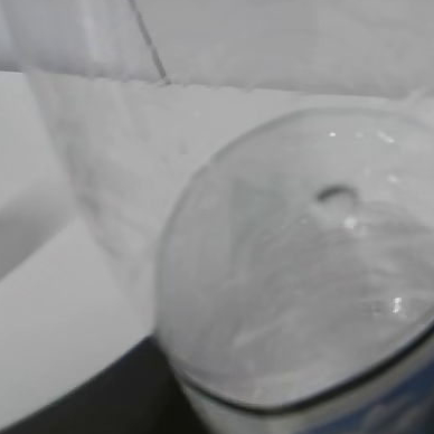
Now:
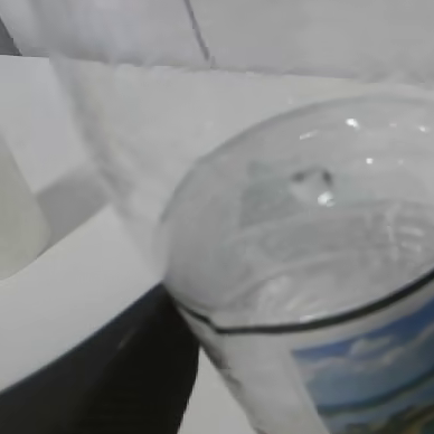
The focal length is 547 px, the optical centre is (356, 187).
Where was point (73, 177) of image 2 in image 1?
[9, 211]
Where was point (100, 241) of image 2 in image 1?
[30, 288]
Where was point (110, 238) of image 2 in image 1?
[41, 286]
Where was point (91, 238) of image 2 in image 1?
[21, 286]
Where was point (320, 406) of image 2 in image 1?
out of view
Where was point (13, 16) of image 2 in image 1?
out of view
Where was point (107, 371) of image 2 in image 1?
on the gripper
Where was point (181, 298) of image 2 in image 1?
on the gripper
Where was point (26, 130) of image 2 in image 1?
out of view
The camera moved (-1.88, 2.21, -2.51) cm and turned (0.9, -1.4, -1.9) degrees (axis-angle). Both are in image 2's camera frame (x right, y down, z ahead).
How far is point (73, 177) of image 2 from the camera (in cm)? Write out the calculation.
Match in image 1: (9, 211)
Lens distortion: small
Without the rotation = (9, 211) rotated by (-0.9, 1.4, 1.9) degrees = (27, 208)
Shift in x = 27 - 73 = -46 px
Pixels from centre = 27 - 356 = -329 px
Depth = (focal length * move right - pixels from centre * move ahead) / shift = (547 * (-1.88) - (-329) * (-2.51)) / (-46) = (-1028.36 - 825.79) / (-46) = -1854.15 / (-46) = 40.3 cm
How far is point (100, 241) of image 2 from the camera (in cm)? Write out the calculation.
Match in image 1: (30, 288)
Lens distortion: small
Without the rotation = (30, 288) rotated by (-0.9, 1.4, 1.9) degrees = (44, 285)
Shift in x = 44 - 100 = -56 px
Pixels from centre = 44 - 356 = -312 px
Depth = (focal length * move right - pixels from centre * move ahead) / shift = (547 * (-1.88) - (-312) * (-2.51)) / (-56) = (-1028.36 - 783.12) / (-56) = -1811.48 / (-56) = 32.3 cm
